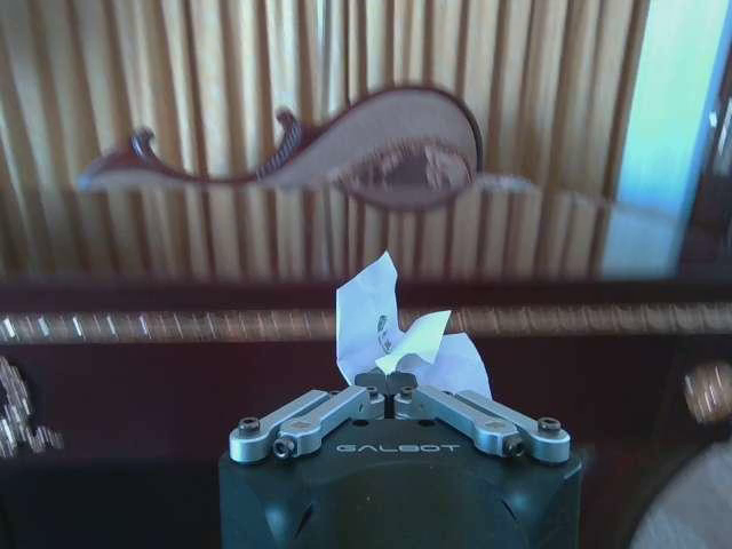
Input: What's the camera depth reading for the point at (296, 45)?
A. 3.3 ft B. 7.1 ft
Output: B
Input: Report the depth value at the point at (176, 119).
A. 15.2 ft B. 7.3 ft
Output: B
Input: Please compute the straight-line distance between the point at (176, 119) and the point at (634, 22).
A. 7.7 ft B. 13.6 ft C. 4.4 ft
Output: A
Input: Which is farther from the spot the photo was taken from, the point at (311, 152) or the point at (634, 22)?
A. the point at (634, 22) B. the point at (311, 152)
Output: A
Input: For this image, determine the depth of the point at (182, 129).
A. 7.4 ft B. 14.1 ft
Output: A
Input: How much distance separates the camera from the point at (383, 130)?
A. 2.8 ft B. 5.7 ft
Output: B
